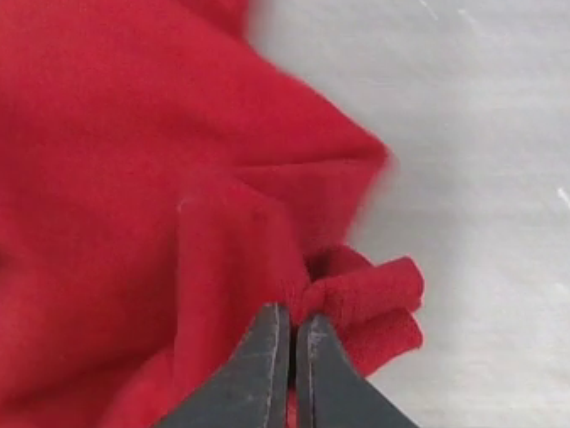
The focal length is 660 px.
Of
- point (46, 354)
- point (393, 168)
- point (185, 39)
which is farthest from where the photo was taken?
point (393, 168)

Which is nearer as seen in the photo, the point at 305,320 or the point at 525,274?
the point at 305,320

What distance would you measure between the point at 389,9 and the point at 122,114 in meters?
0.134

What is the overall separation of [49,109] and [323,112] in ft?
0.377

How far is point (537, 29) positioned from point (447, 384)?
0.555ft

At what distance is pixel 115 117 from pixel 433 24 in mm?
152

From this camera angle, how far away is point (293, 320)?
0.136 m

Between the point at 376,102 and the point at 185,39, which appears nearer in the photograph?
the point at 185,39

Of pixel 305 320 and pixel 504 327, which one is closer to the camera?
pixel 305 320

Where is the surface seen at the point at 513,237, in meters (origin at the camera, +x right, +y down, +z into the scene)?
(0.104, 0.011, 0.299)

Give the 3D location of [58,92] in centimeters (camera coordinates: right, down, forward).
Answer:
(-9.3, -5.0, 27.9)

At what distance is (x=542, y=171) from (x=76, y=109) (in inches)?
8.12

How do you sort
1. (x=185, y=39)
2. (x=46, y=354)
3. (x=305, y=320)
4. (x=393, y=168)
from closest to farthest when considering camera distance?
(x=305, y=320) → (x=46, y=354) → (x=185, y=39) → (x=393, y=168)

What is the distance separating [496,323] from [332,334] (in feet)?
0.641

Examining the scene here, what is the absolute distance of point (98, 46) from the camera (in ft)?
0.928

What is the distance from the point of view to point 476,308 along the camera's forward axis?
0.979 ft

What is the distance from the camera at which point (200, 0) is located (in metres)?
0.299

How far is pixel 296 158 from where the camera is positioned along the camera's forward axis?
288 mm

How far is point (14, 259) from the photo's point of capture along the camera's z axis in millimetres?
258

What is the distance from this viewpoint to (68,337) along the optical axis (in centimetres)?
25.8

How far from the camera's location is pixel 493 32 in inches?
12.17

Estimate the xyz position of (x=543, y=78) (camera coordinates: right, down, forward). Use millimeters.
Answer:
(119, -62, 305)

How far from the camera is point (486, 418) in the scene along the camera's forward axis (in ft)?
0.962
